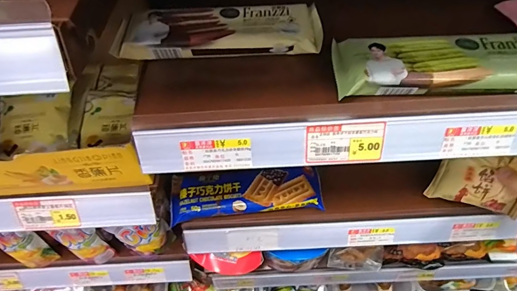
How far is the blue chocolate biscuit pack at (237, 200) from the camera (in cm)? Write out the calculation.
Opposite edges: (170, 201), (319, 184)
Actual span ~ 20.8 cm
Span in pixels = sqrt((319 - 170)**2 + (201 - 184)**2) = 150 px
Focal length ~ 340 px
Depth = focal length * actual span / span in pixels = 340 * 20.8 / 150 = 47.1 cm
